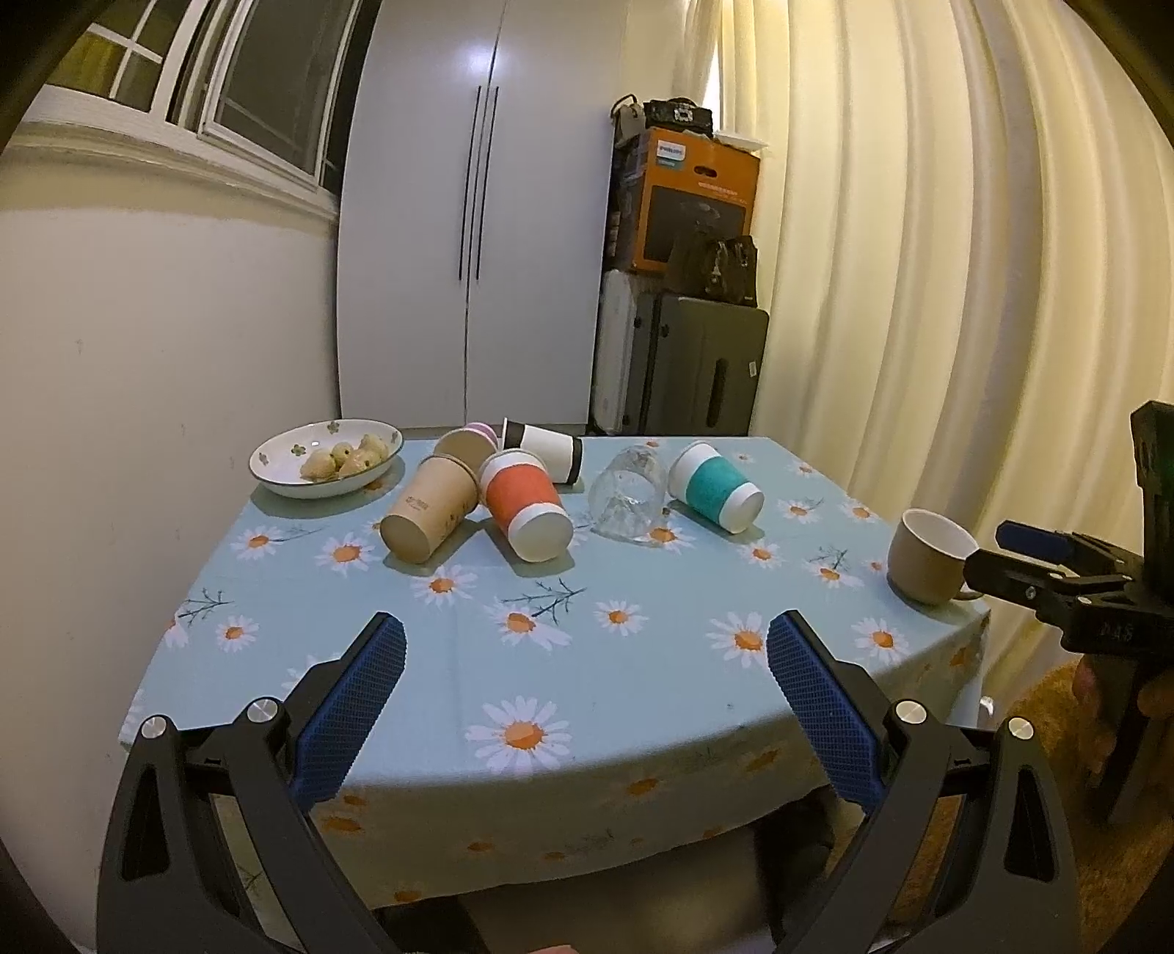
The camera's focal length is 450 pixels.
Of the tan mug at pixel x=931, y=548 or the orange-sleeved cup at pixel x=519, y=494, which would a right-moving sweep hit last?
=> The tan mug.
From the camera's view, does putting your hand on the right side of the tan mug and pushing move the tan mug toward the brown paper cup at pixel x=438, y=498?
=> Yes.
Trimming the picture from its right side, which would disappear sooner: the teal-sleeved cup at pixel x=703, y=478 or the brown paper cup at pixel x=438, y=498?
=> The teal-sleeved cup.
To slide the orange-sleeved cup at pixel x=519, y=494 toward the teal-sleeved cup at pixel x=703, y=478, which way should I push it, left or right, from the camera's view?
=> Right.
